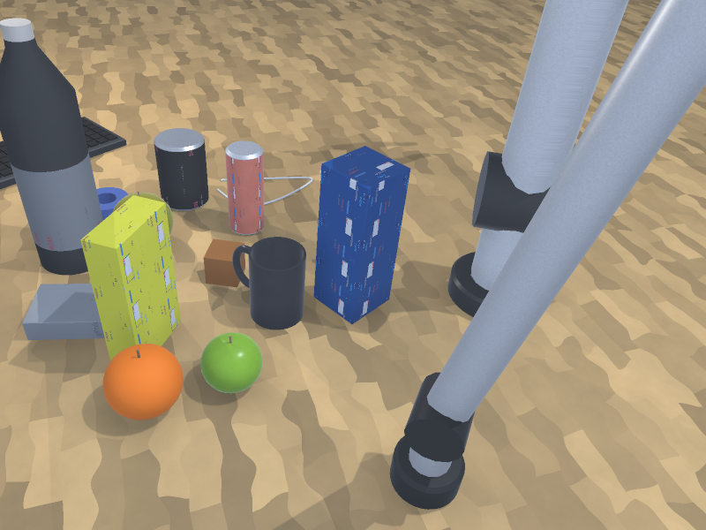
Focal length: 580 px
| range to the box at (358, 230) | 26 inches. |
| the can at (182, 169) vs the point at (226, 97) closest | The can at (182, 169). |
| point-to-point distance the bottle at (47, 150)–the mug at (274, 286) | 12 inches. |
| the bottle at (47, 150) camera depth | 26 inches. |
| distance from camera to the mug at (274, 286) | 27 inches. |
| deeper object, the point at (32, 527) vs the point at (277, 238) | The point at (277, 238). |
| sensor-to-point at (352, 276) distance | 28 inches. |
